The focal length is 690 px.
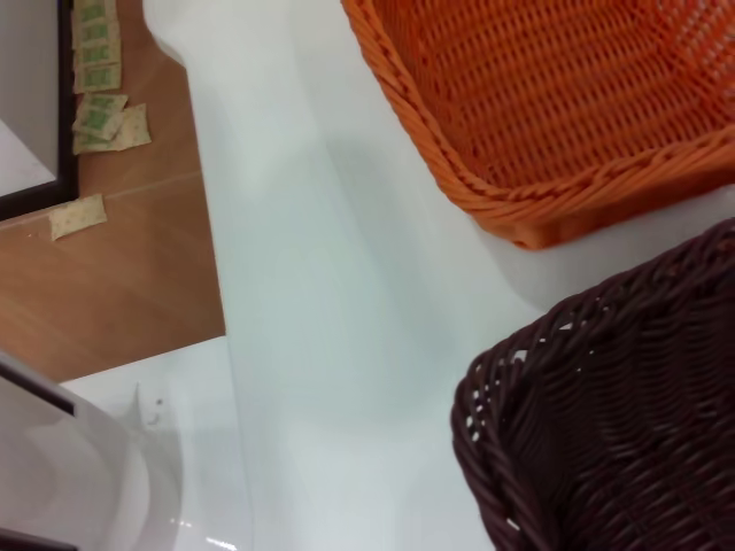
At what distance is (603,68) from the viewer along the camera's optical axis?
392 millimetres

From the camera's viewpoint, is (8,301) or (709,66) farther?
(8,301)

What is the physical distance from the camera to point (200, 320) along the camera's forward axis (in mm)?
1216

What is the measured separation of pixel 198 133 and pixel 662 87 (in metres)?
0.273

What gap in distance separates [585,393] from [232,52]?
1.073 ft

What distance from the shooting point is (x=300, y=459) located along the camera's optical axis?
33.3cm

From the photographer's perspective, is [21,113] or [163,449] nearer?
[163,449]

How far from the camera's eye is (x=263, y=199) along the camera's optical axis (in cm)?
40.6

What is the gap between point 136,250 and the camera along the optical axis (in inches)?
51.54

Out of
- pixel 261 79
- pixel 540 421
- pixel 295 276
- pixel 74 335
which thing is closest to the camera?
pixel 540 421

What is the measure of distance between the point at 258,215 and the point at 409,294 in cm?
10.3

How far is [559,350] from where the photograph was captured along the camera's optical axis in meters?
0.245

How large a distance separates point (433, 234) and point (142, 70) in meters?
1.331

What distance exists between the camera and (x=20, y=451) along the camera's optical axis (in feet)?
2.129

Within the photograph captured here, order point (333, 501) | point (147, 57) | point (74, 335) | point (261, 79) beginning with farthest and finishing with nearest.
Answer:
point (147, 57), point (74, 335), point (261, 79), point (333, 501)

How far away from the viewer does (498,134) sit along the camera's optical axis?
38.6cm

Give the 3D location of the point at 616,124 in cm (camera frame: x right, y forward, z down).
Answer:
(12.9, 37.5, -8.2)

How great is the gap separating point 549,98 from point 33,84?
127.4cm

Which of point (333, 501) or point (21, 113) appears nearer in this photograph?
point (333, 501)

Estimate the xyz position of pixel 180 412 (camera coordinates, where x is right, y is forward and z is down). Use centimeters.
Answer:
(-24.2, 87.1, 16.9)

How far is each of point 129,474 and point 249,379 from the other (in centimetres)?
49.7

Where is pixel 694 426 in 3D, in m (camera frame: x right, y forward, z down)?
(0.138, 0.304, 0.065)

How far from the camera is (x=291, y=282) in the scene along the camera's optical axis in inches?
14.86
